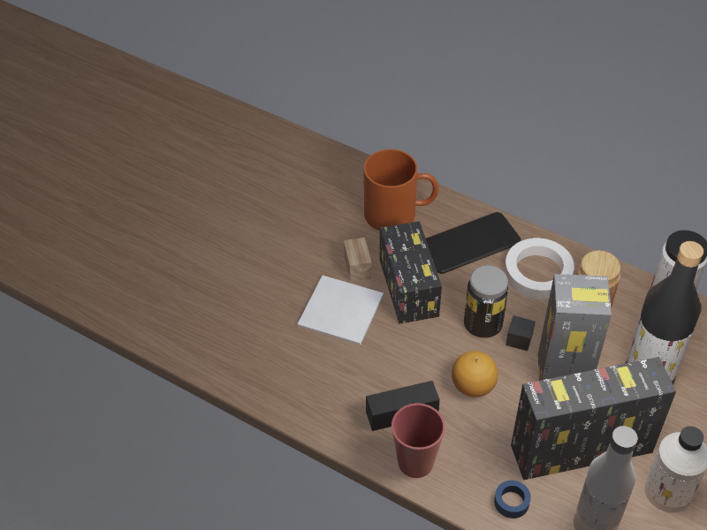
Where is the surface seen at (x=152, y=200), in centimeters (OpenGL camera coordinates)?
(-34.7, 11.0, -194.4)

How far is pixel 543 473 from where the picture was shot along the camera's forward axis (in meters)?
1.592

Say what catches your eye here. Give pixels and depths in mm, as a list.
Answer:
- block [520, 333]: 1714 mm
- mug [397, 198]: 1830 mm

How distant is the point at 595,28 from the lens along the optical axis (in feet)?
10.826

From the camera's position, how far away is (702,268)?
5.490ft

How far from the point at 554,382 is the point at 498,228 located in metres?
0.439

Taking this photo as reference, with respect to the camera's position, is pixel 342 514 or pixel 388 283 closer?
pixel 388 283

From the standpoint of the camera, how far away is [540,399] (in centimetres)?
148.9

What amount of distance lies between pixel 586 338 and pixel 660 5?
207.5 cm

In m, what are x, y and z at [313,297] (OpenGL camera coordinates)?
(-0.064, -0.051, -1.799)

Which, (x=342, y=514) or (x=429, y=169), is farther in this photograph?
(x=429, y=169)

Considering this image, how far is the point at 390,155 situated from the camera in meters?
1.871

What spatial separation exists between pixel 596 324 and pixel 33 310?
155.2 cm

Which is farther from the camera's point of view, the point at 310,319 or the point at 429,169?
the point at 429,169

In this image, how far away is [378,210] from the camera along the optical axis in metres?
1.858

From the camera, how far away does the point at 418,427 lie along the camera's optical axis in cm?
159.3

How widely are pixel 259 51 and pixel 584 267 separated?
5.872ft

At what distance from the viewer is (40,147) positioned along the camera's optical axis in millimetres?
2030
